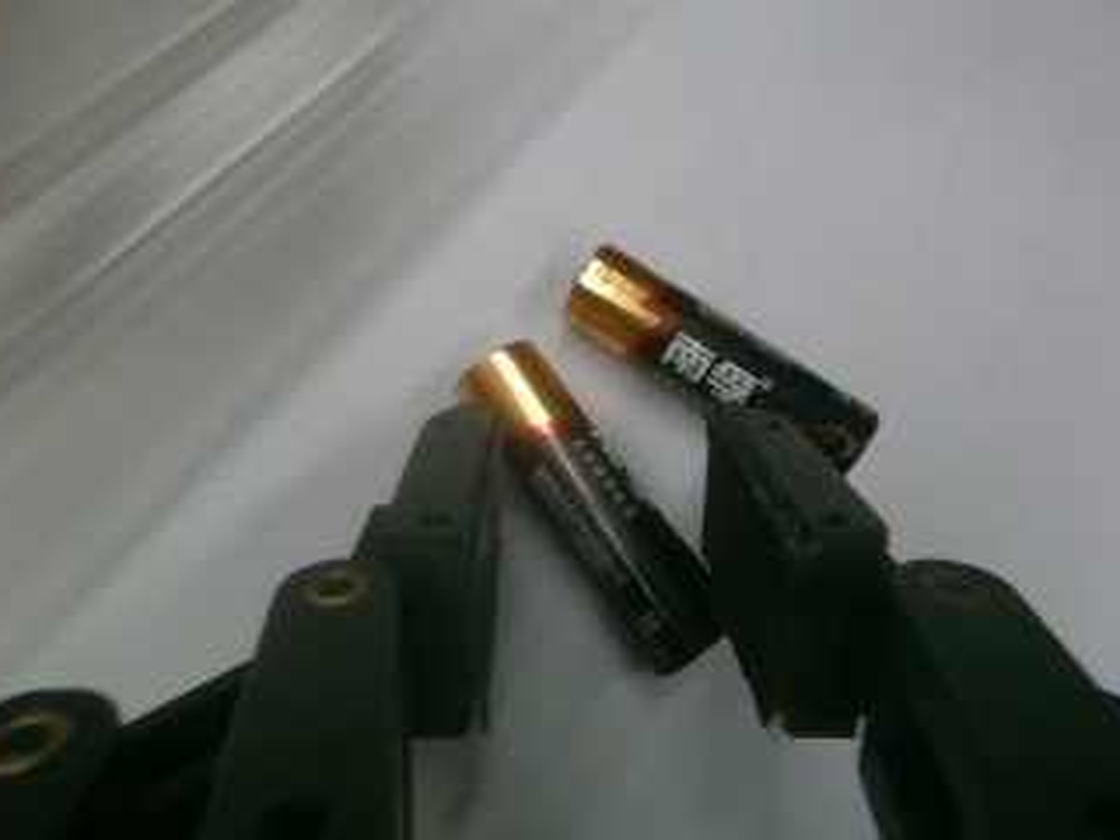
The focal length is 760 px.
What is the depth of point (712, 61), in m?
0.15
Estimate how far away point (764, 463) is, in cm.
8.0
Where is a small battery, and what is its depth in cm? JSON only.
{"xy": [645, 320], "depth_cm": 11.5}
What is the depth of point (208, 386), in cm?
11.6
